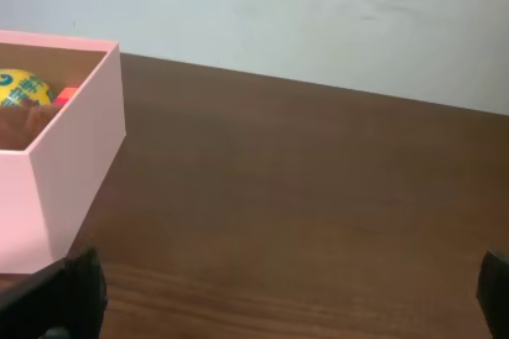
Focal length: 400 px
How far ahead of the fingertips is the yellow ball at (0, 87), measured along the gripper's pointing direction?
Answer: 0.247 m in the pointing direction.
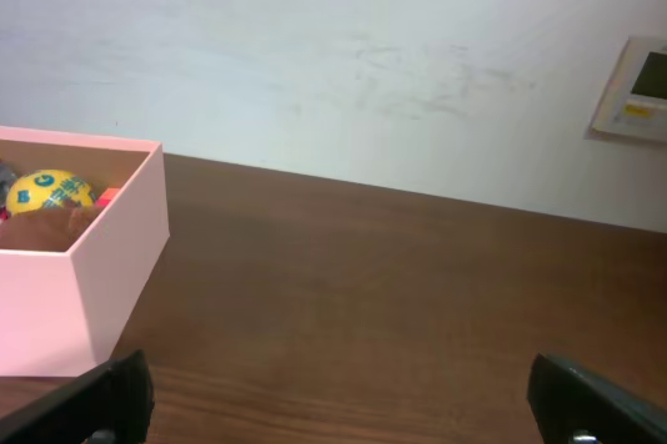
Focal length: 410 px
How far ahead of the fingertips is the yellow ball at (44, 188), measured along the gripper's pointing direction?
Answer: 0.245 m in the pointing direction.
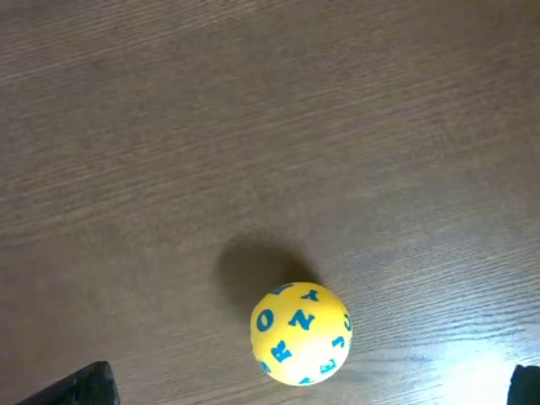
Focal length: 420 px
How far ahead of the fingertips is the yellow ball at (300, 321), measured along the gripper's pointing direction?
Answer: 0.131 m in the pointing direction.
